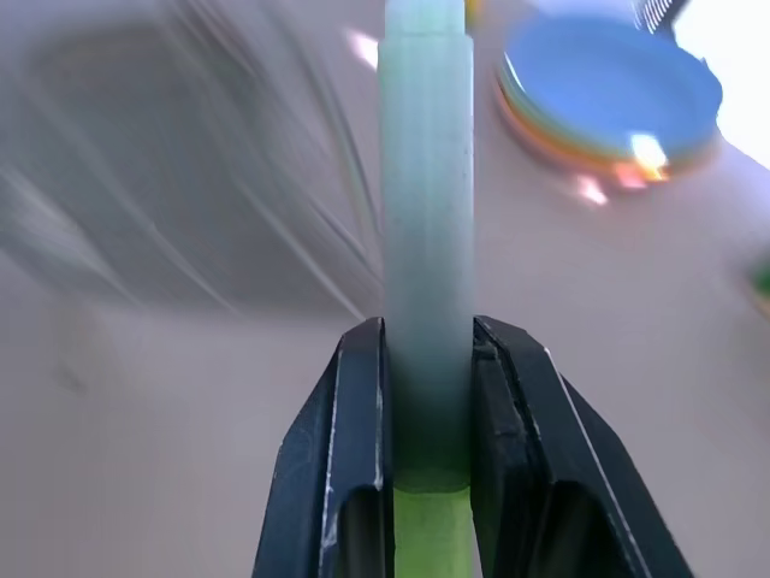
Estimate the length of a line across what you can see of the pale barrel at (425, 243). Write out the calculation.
Actual size ~ 1.5 cm
Edge pixels: (383, 243), (473, 243)
Apparent size = 473 - 383 = 90 px
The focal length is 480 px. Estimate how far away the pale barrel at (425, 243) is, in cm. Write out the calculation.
Depth = focal length * actual size / apparent size = 480 * 1.5 / 90 = 8.0 cm
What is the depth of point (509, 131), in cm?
42.4
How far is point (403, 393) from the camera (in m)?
0.077
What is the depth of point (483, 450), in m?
0.068
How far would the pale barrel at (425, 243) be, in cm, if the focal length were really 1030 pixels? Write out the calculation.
Depth = focal length * actual size / apparent size = 1030 * 1.5 / 90 = 17.2 cm
